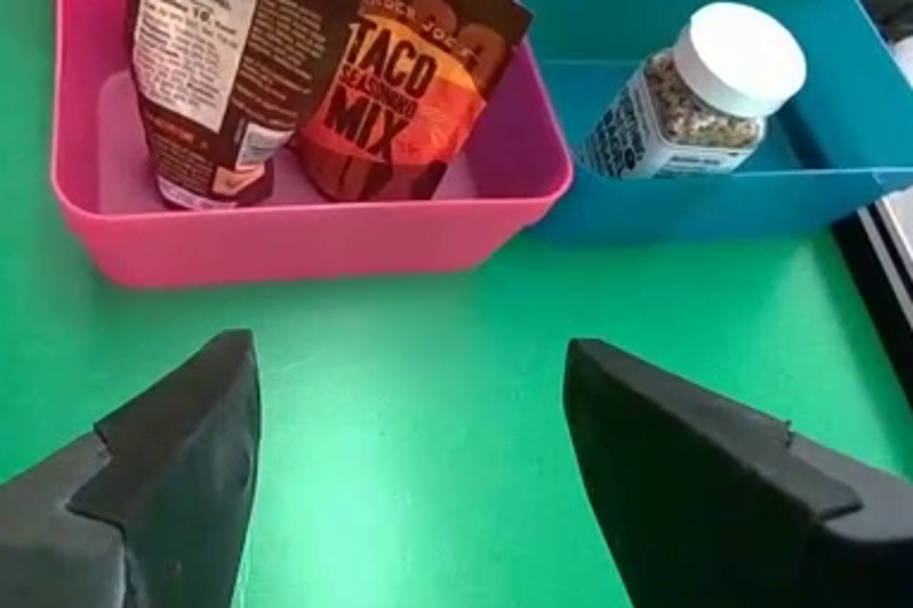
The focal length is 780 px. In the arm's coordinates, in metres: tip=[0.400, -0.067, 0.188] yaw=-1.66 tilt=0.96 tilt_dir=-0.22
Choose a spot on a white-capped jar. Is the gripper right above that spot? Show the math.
White-capped jar: pixel (706, 89)
Spot straight below the gripper: (278, 589)
Error right in the image: about 0.132 m
Error up in the image: about 0.151 m
Image right, in the arm's axes = (cos(yaw), sin(yaw)) = (cos(-1.66), sin(-1.66)) = (-0.089, -0.996)
Image up, in the arm's axes = (-sin(yaw), cos(yaw)) = (0.996, -0.089)
Move = error right * image right + error up * image up = 0.132 * (-0.089, -0.996) + 0.151 * (0.996, -0.089) = (0.139, -0.145) m
New position = tip + move = (0.400, -0.067) + (0.139, -0.145) = (0.539, -0.212) m
Distance to move = sqrt(0.139^2 + (-0.145)^2) = 0.201 m
Lined up (within 0.02 m)? 0.201 >= 0.02, so no
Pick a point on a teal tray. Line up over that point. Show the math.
Teal tray: pixel (768, 184)
Spot straight below the gripper: (278, 589)
Error right in the image: about 0.186 m
Error up in the image: about 0.149 m
Image right, in the arm's axes = (cos(yaw), sin(yaw)) = (cos(-1.66), sin(-1.66)) = (-0.089, -0.996)
Image up, in the arm's axes = (-sin(yaw), cos(yaw)) = (0.996, -0.089)
Move = error right * image right + error up * image up = 0.186 * (-0.089, -0.996) + 0.149 * (0.996, -0.089) = (0.132, -0.199) m
New position = tip + move = (0.400, -0.067) + (0.132, -0.199) = (0.532, -0.266) m
Distance to move = sqrt(0.132^2 + (-0.199)^2) = 0.239 m
Lined up already (within 0.02 m)? 0.239 >= 0.02, so no
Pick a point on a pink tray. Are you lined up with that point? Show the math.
Pink tray: pixel (289, 232)
Spot straight below the gripper: (278, 589)
Error right in the image: about -0.009 m
Error up in the image: about 0.107 m
Image right, in the arm's axes = (cos(yaw), sin(yaw)) = (cos(-1.66), sin(-1.66)) = (-0.089, -0.996)
Image up, in the arm's axes = (-sin(yaw), cos(yaw)) = (0.996, -0.089)
Move = error right * image right + error up * image up = -0.009 * (-0.089, -0.996) + 0.107 * (0.996, -0.089) = (0.107, -0.001) m
New position = tip + move = (0.400, -0.067) + (0.107, -0.001) = (0.507, -0.068) m
Distance to move = sqrt(0.107^2 + (-0.001)^2) = 0.107 m
Lined up (within 0.02 m)? 0.107 >= 0.02, so no
